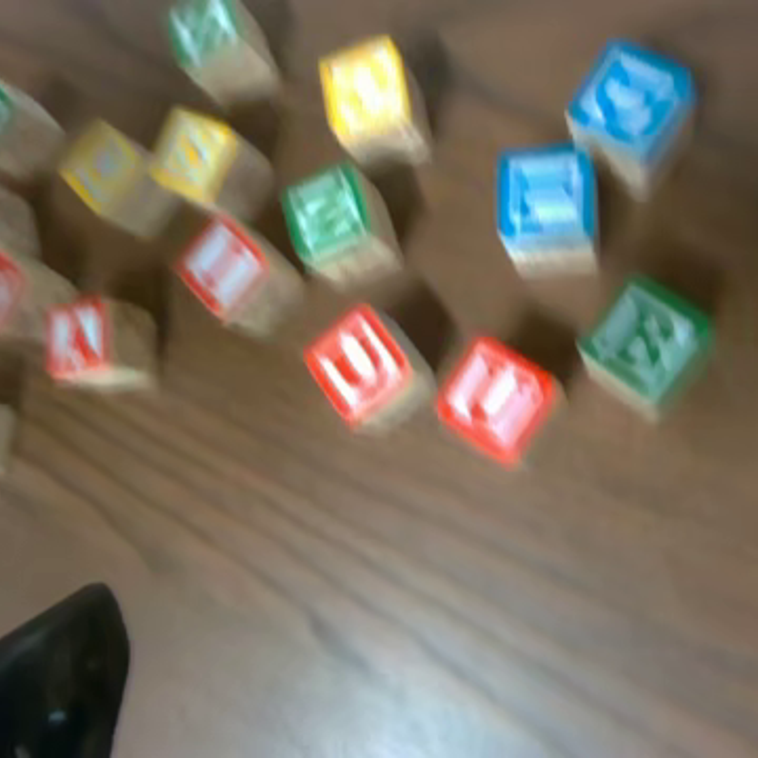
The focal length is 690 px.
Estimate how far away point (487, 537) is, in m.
0.244
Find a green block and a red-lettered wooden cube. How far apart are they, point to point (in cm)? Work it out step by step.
Green block: pixel (645, 344), depth ≈ 20.7 cm
Red-lettered wooden cube: pixel (502, 392), depth ≈ 21.8 cm
Difference across the image ≈ 4.5 cm
Depth difference = 21.8 - 20.7 = 1.1 cm
Straight-line distance = √(difference across the image² + depth difference²) = √(4.5² + 1.1²) = 4.6 cm
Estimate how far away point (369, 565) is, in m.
0.255
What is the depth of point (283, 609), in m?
0.263
